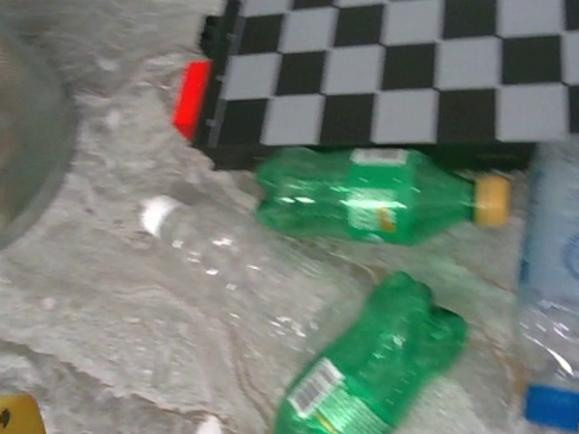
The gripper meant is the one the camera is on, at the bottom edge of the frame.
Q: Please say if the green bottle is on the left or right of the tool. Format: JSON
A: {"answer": "right"}
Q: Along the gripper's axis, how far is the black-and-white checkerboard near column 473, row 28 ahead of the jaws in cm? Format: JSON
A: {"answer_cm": 32.3}
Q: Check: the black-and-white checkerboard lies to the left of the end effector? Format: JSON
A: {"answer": false}
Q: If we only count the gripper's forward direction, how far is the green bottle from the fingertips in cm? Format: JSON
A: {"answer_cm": 14.9}
